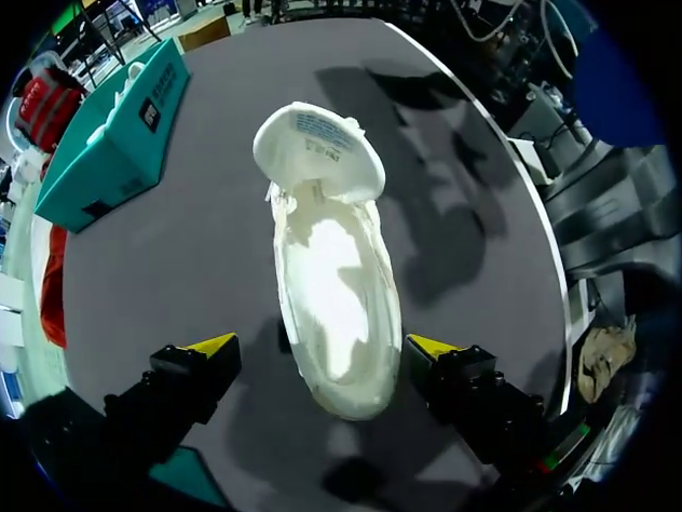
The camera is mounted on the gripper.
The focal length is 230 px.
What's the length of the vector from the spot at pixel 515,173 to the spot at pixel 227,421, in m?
I get 0.581 meters.
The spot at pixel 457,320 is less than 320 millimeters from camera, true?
yes
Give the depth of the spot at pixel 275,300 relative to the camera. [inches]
Maybe 9.2 inches.
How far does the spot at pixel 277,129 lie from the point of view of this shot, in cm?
That's 9.2 centimeters.
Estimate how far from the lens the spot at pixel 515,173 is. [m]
Somewhere near 0.306 meters.
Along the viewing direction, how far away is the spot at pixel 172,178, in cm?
Its depth is about 26.3 centimeters.
